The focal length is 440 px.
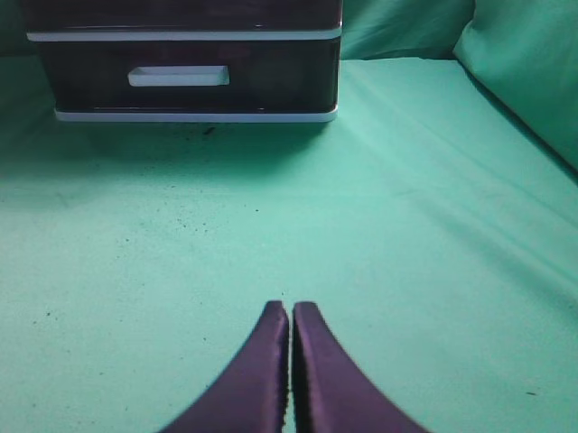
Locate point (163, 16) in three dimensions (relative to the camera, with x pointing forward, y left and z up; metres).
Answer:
(0.439, 0.125, 0.181)

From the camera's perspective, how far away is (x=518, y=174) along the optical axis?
40.8 centimetres

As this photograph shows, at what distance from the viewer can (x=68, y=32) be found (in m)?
0.459

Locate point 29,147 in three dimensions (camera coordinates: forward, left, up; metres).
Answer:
(0.470, 0.275, 0.056)

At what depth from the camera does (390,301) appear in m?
0.289

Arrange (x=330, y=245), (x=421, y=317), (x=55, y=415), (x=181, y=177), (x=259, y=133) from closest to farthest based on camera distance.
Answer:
1. (x=55, y=415)
2. (x=421, y=317)
3. (x=330, y=245)
4. (x=181, y=177)
5. (x=259, y=133)

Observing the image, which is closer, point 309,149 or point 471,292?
point 471,292

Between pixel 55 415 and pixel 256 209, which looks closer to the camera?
pixel 55 415

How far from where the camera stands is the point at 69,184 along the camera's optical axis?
1.347 feet

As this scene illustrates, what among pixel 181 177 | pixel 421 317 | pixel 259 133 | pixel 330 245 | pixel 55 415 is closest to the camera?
pixel 55 415

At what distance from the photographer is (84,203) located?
0.384m

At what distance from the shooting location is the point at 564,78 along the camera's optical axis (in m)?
0.430

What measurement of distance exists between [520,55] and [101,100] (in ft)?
1.557

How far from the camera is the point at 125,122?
51.5 cm

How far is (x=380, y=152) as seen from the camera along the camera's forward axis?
0.449 m

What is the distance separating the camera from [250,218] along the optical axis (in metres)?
0.362

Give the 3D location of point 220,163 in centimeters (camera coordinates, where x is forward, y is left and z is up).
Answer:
(43.4, 6.9, 3.6)

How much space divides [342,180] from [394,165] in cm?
5.8

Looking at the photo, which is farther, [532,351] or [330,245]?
[330,245]

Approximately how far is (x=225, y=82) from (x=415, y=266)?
0.905 ft

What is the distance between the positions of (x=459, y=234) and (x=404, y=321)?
0.330 ft

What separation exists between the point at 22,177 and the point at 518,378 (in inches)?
17.16

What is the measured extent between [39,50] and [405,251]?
1.430ft
